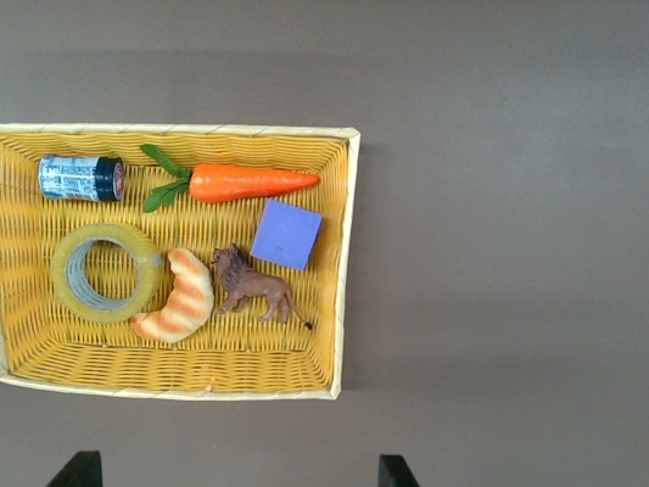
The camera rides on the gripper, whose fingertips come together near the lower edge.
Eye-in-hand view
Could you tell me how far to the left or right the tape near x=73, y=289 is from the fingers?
21 cm left
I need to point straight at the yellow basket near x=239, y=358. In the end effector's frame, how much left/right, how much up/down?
3 cm left / 7 cm down
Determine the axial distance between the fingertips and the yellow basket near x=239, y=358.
roughly 40 cm
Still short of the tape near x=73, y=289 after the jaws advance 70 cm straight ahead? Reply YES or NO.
NO
